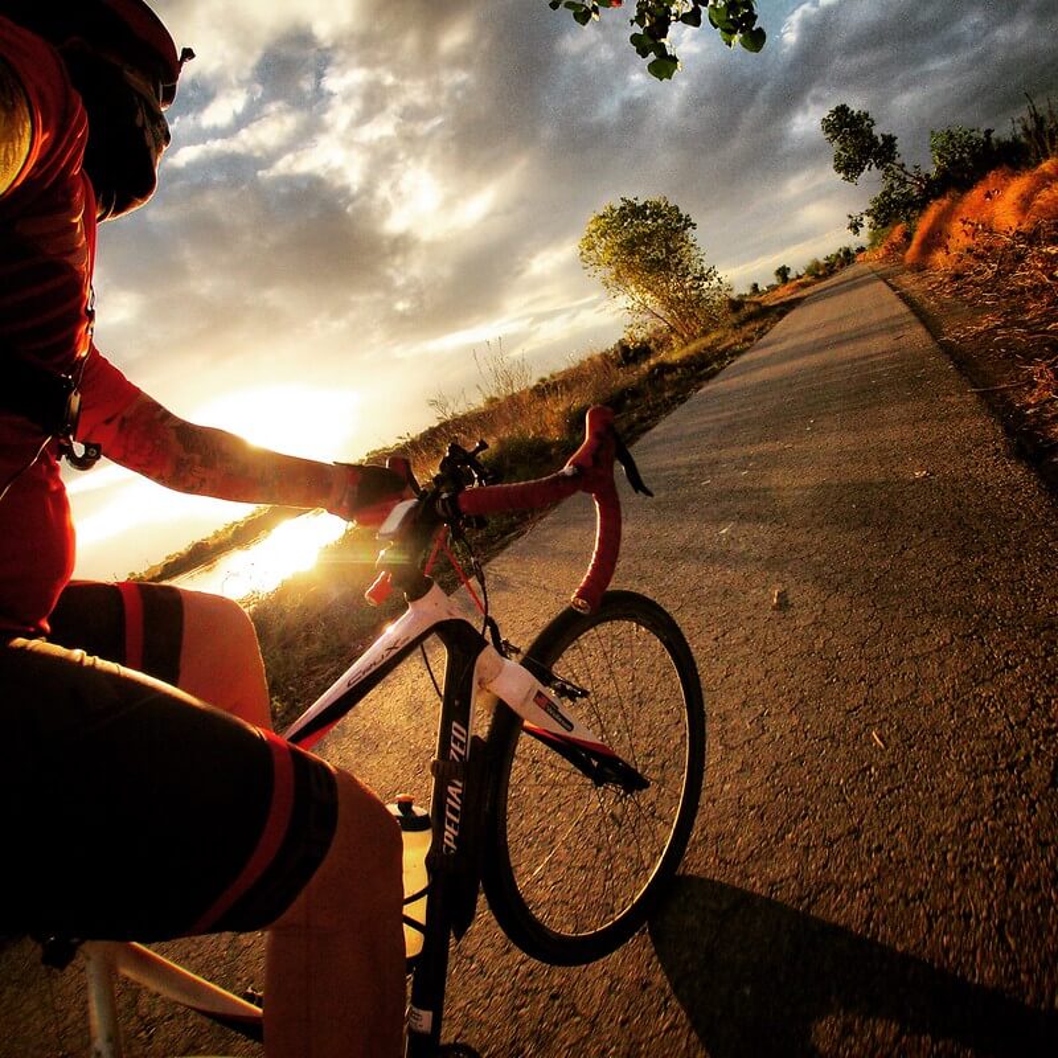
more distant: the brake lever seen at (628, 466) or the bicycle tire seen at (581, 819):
The bicycle tire
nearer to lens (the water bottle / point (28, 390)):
Point (28, 390)
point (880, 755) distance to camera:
98cm
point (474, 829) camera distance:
74cm
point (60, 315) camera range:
55cm
